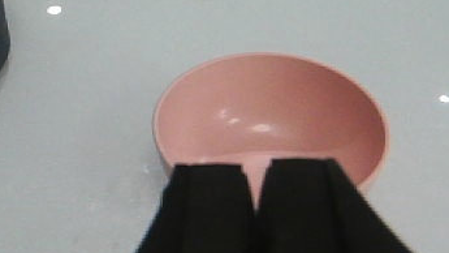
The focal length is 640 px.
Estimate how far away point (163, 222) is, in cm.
9.3
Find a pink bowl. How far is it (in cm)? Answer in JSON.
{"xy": [251, 108], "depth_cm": 41.2}
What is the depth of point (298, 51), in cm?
53.1
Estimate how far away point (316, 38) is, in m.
0.546
